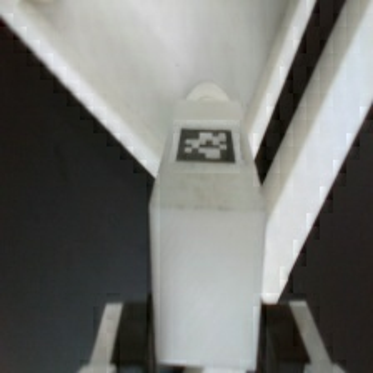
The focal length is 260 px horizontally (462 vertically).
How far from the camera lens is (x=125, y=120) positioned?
15.8 cm

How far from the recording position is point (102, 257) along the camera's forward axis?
18.6cm

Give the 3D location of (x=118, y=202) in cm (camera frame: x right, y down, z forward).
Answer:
(-4.8, 0.7, 18.0)

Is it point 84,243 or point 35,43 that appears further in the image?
point 84,243

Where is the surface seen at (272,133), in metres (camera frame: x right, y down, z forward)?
(0.053, -0.018, 0.168)

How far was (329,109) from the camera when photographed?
138mm

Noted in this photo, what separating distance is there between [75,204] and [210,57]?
10.7cm

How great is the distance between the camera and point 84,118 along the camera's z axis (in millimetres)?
174

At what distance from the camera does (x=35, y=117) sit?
0.175 meters

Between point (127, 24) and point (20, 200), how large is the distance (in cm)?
10.3

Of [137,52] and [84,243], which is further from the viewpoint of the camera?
[84,243]

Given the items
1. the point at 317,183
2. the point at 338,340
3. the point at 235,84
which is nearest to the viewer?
the point at 317,183

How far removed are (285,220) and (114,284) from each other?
0.389 feet

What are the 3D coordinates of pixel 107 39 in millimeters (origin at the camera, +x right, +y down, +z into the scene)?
(-51, -51, 165)

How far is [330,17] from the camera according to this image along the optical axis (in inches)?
6.22

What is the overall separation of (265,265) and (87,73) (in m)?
0.125

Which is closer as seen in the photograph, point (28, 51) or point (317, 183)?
point (317, 183)

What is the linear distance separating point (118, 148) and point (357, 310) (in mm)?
174

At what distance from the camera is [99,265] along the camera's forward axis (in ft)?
0.613

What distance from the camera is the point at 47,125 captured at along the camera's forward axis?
17.6 cm

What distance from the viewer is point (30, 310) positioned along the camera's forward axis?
19.5 cm

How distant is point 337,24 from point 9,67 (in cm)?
20.4

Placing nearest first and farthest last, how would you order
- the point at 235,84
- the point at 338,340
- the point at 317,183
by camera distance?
the point at 317,183
the point at 235,84
the point at 338,340
